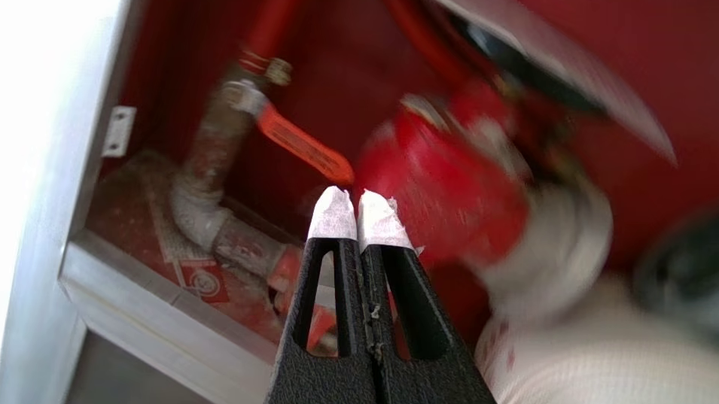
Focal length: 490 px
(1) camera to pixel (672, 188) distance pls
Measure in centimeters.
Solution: Approximately 39.5cm.
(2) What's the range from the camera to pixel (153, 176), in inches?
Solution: Approximately 18.3in.
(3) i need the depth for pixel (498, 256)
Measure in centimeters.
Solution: Approximately 34.1cm.
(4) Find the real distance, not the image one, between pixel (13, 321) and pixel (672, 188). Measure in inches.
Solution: Approximately 22.1in.
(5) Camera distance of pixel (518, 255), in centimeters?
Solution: Approximately 33.7cm.
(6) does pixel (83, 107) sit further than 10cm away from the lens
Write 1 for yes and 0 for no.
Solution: 1
